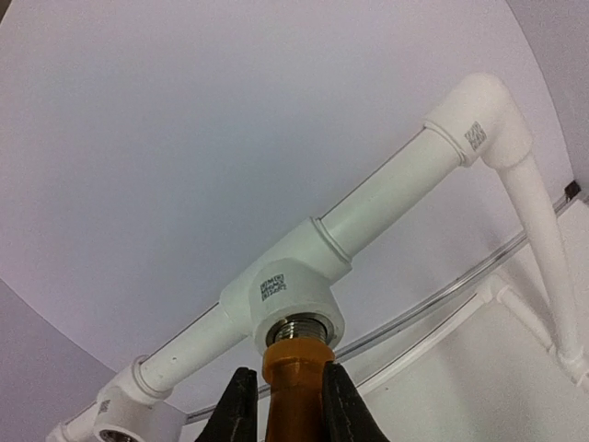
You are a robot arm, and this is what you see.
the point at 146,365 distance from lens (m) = 0.18
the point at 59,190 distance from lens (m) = 0.47
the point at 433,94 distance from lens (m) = 0.39
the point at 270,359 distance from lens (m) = 0.10
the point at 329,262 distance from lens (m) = 0.14
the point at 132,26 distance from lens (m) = 0.35
